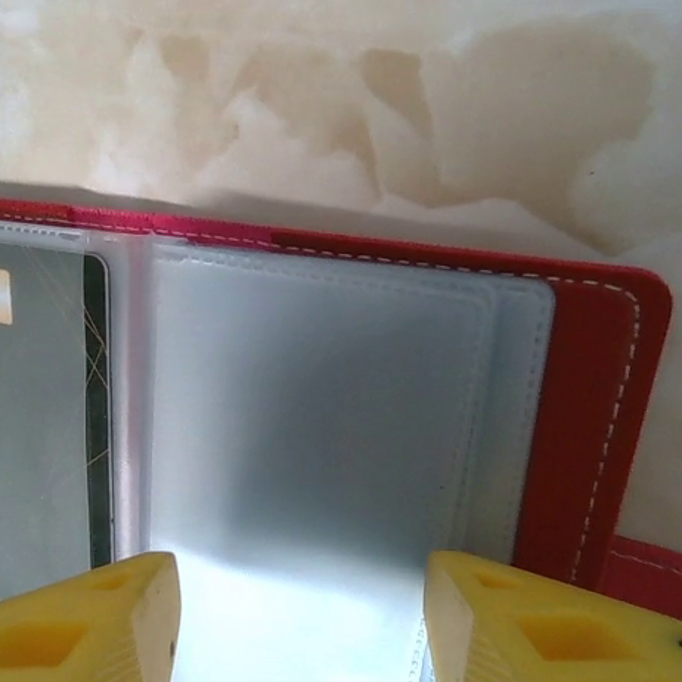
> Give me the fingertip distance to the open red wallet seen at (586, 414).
~5.1cm
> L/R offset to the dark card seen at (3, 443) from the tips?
6.6cm left
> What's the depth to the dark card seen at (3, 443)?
~12.9cm
